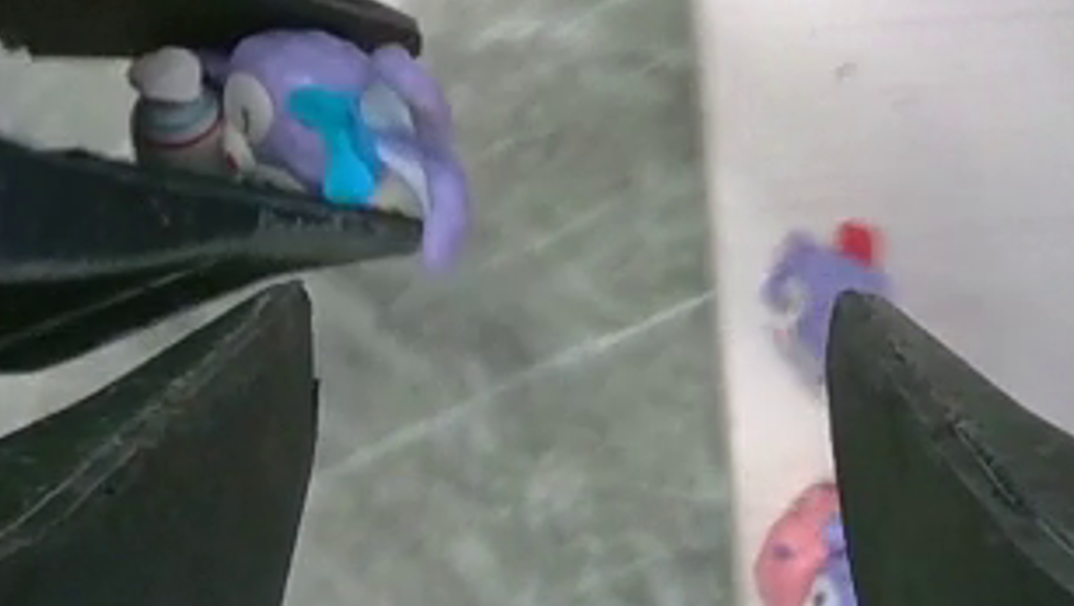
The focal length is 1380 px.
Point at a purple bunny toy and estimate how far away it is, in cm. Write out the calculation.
Location: (348, 124)
Opposite edges: (209, 52), (468, 184)
Apparent size = sqrt((468 - 209)^2 + (184 - 52)^2) = 291 px
Actual size: about 5.2 cm
Distance from the camera = focal length * actual size / apparent size = 1380 * 5.2 / 291 = 24.7 cm
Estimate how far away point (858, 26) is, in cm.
41.7
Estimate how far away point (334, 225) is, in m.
0.237
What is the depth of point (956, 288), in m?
0.419
